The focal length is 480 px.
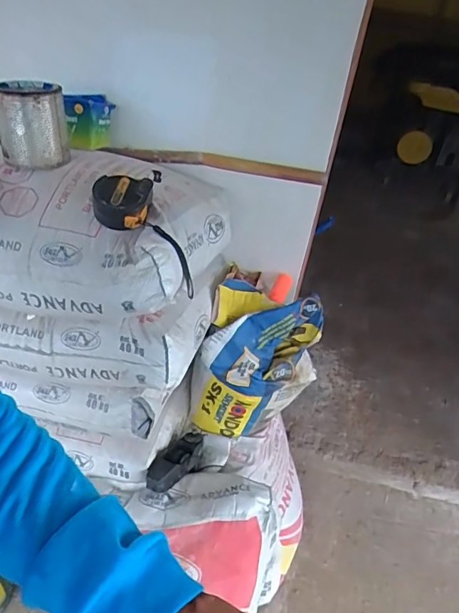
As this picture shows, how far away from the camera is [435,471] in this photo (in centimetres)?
146.0

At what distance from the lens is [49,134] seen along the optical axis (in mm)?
702

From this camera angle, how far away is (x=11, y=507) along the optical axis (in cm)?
27.2

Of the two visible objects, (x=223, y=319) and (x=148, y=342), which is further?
(x=223, y=319)

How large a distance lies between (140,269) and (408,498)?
1.234 meters

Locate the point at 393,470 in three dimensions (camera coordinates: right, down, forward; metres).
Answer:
(0.502, 0.503, 1.461)

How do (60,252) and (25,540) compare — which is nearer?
(25,540)

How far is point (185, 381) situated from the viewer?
101.8cm

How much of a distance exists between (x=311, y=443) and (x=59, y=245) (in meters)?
1.099

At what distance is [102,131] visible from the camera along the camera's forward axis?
835mm

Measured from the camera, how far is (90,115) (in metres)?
0.807

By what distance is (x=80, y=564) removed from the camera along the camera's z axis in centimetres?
25.0

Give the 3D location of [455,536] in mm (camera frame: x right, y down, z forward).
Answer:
(645, 655, 1365)

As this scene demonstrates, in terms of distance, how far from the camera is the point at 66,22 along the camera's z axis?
0.841 m

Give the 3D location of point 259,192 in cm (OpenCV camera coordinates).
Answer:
(5.8, -22.3, 93.4)

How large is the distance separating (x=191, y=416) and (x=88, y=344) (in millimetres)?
386

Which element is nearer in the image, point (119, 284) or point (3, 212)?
point (119, 284)

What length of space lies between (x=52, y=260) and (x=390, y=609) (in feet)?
3.955

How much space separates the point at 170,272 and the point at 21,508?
15.89 inches

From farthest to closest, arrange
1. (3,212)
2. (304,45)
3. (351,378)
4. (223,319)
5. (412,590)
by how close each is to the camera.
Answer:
(351,378), (412,590), (223,319), (3,212), (304,45)

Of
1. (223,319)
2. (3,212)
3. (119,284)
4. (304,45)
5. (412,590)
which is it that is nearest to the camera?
(304,45)

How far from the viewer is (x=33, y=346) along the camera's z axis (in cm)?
74.6

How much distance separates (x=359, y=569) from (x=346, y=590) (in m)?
0.066
